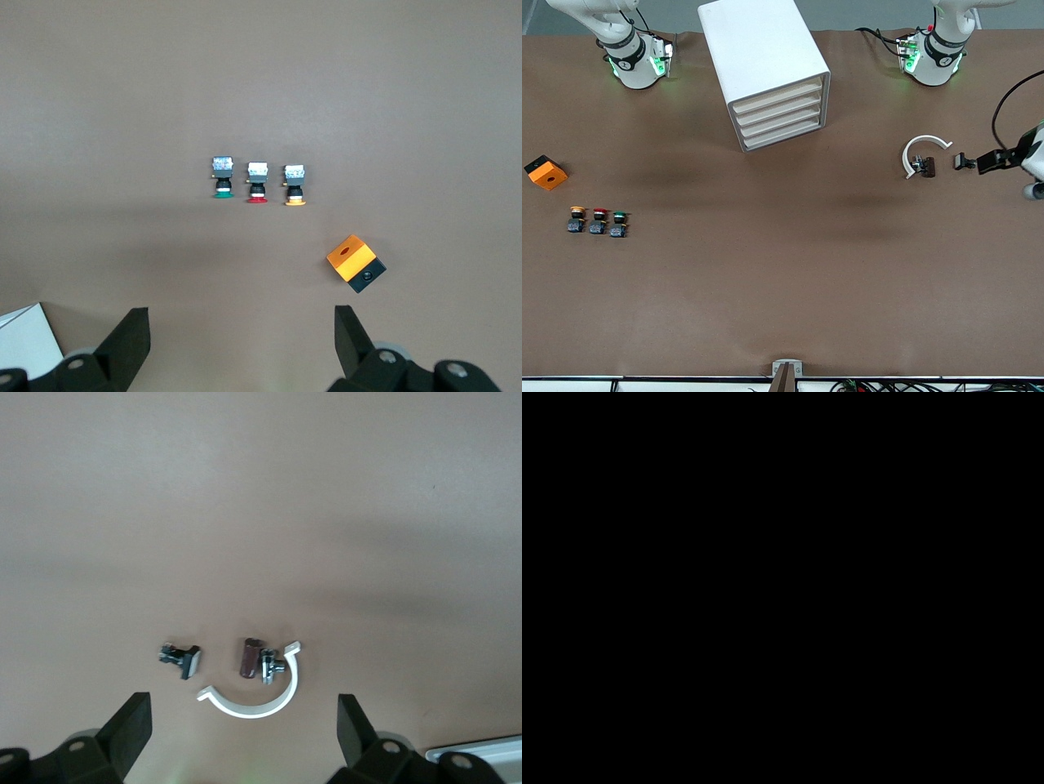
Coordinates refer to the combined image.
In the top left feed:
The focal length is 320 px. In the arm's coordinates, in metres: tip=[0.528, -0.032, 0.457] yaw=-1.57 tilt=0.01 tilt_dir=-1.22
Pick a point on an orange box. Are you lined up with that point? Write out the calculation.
Orange box: at (356, 261)
Where the gripper would land: (253, 202)
Error right in the picture ≈ 0.187 m
Error up in the picture ≈ -0.106 m
Picture right, in the arm's axes = (cos(yaw), sin(yaw)) = (cos(-1.57), sin(-1.57)) = (0.001, -1.000)
Picture up, in the arm's axes = (-sin(yaw), cos(yaw)) = (1.000, 0.001)
Move = error right × picture right + error up × picture up = 0.187 × (0.001, -1.000) + (-0.106) × (1.000, 0.001) = (-0.106, -0.187) m
Target = tip + move = (0.528, -0.032) + (-0.106, -0.187) = (0.422, -0.219) m
Distance to move = √((-0.106)² + (-0.187)²) = 0.215 m
Lined up (within 0.02 m)? 0.215 ≥ 0.02, so no
